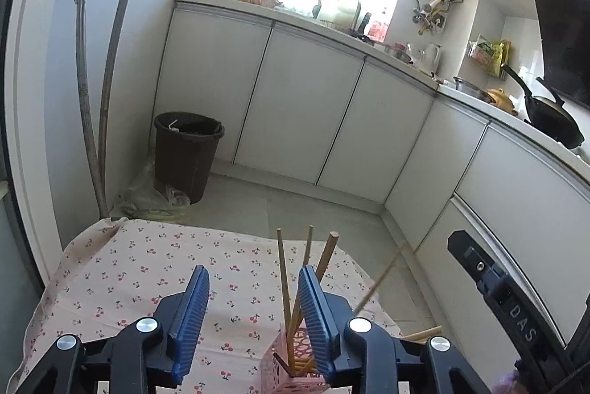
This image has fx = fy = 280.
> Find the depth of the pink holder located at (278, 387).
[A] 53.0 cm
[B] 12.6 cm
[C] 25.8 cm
C
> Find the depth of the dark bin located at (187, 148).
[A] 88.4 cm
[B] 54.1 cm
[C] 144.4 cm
A
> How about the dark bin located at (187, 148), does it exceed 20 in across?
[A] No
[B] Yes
A
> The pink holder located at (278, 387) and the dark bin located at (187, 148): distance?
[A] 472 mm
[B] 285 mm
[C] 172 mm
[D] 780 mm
D
